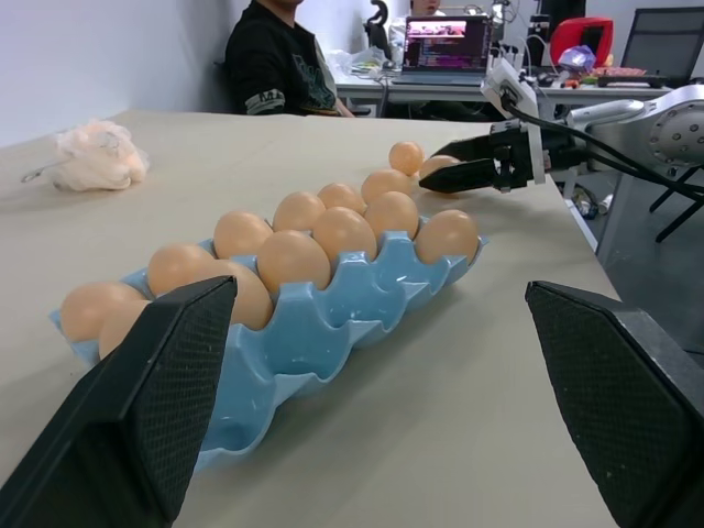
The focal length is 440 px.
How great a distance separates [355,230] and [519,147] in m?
0.21

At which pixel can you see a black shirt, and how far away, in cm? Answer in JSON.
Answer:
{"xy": [275, 66], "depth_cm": 110.5}

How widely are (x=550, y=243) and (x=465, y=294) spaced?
0.368 ft

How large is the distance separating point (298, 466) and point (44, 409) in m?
0.13

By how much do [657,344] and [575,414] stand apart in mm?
23

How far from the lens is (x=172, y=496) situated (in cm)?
6.9

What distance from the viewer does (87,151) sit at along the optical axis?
1.444 ft

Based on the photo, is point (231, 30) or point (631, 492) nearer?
point (631, 492)

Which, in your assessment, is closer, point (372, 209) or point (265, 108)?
point (372, 209)

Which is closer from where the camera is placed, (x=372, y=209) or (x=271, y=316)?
(x=271, y=316)

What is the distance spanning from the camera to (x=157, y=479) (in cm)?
6.5

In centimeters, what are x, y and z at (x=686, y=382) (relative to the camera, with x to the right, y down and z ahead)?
(4.8, 1.6, 6.1)

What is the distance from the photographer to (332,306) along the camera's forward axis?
0.23m

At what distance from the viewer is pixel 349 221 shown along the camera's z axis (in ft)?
0.85

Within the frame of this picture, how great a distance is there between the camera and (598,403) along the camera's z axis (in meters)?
0.07

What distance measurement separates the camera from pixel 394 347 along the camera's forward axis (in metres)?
0.24

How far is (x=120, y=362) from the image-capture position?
6.5 cm

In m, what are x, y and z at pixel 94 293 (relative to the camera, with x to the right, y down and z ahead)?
(-0.123, 0.013, 0.207)
